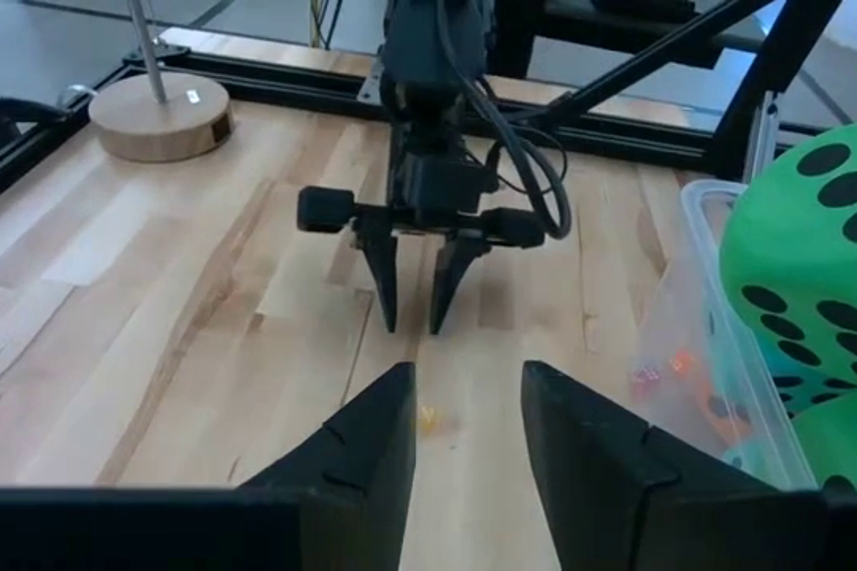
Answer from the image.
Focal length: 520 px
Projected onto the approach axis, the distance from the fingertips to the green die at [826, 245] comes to 0.07 m.
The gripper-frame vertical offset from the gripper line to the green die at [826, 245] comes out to 0.01 m up.
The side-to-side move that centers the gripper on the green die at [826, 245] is 0.13 m right.
